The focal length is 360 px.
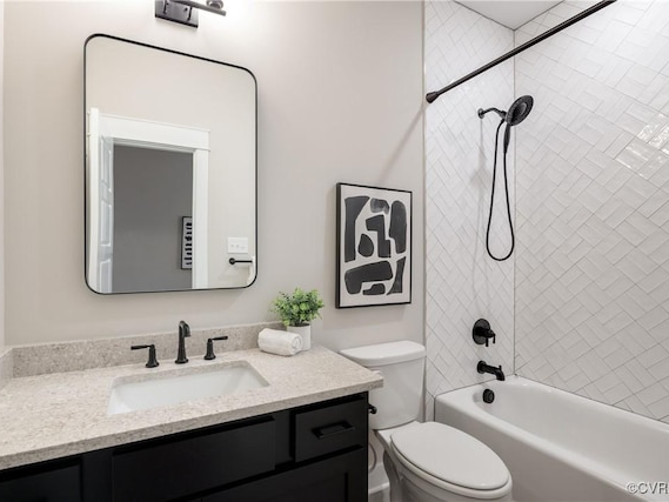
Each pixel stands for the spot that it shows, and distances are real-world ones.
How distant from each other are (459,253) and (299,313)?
3.76ft

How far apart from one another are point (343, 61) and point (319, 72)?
167 mm

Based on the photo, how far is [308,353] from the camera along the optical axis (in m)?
1.50

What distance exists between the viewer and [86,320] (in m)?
1.26

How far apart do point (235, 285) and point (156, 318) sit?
0.32 m

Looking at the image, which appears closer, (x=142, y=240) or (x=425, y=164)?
(x=142, y=240)

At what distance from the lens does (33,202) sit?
46.5 inches

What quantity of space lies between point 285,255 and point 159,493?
3.23 feet

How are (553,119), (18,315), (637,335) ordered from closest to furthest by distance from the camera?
(18,315) → (637,335) → (553,119)

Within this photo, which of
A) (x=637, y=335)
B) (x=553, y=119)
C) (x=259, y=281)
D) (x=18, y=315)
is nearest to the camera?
(x=18, y=315)

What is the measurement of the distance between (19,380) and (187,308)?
553mm

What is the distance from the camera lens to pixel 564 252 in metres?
2.20

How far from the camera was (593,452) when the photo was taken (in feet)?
6.32

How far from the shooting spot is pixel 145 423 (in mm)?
854

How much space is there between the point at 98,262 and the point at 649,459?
2577 millimetres

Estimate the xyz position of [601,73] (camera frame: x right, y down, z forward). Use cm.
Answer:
(149, -100, 205)

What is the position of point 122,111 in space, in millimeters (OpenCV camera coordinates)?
(-781, -516, 1294)

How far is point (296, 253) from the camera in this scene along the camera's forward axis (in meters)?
1.67

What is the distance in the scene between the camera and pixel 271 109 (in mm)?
1609

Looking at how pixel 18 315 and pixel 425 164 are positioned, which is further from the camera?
pixel 425 164

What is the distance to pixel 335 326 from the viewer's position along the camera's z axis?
179 centimetres

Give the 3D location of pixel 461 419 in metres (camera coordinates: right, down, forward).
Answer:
(0.67, 0.89, 1.91)
